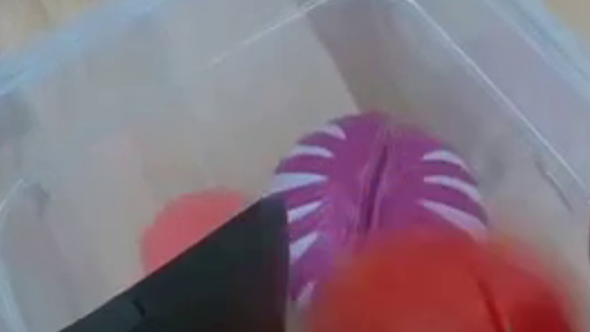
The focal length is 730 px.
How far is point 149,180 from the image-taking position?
223mm

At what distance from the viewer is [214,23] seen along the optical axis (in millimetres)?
151

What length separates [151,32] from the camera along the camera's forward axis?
0.15 meters

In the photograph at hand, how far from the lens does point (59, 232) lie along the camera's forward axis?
22.2 centimetres

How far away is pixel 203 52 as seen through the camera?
153 mm

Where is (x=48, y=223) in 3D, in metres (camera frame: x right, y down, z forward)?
(-0.071, 0.016, 0.223)

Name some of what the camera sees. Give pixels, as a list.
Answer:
- purple toy (375, 185)

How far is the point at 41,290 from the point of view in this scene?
0.21 metres

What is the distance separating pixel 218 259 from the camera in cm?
8.5

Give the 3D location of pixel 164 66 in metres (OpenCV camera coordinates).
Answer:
(-0.026, -0.020, 0.150)

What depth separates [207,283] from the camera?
7.9 cm
